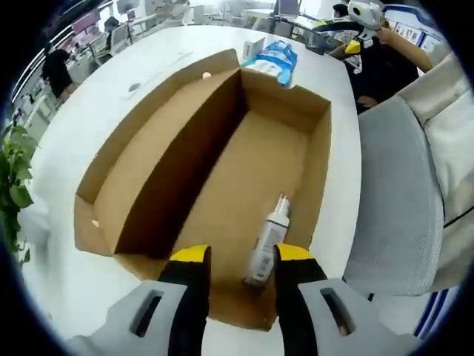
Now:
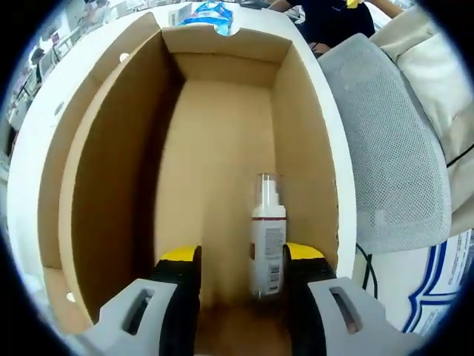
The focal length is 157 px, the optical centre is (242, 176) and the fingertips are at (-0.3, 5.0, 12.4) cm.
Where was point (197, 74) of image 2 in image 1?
[258, 107]
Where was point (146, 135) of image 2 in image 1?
[210, 143]
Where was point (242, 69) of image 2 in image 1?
[292, 114]
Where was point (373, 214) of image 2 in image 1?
[373, 259]
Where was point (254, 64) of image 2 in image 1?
[301, 114]
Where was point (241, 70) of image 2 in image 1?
[290, 115]
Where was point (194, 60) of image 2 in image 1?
[259, 97]
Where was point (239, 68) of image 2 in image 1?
[290, 113]
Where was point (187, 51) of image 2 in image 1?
[255, 90]
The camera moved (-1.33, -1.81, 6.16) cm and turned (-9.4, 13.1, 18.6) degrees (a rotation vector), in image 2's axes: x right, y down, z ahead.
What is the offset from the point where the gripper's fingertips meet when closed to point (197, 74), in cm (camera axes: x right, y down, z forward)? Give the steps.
Match in image 1: (258, 107)
Lens distortion: too large to triangulate
Depth ≈ 17.4 cm
Right of the camera ≈ -6.2 cm
Down from the camera ≈ -13.9 cm
Offset = (right, down, depth) - fingertips = (-6.2, -13.9, 17.4) - (-0.3, 5.0, 12.4) = (-5.9, -18.9, 5.0) cm
Between the fingers? no
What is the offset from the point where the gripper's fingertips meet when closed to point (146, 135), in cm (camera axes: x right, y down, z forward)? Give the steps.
Match in image 1: (210, 143)
Lens distortion: too large to triangulate
Depth ≈ 13.6 cm
Right of the camera ≈ -10.0 cm
Down from the camera ≈ -4.3 cm
Offset = (right, down, depth) - fingertips = (-10.0, -4.3, 13.6) - (-0.3, 5.0, 12.4) = (-9.7, -9.3, 1.2) cm
Between the fingers? no
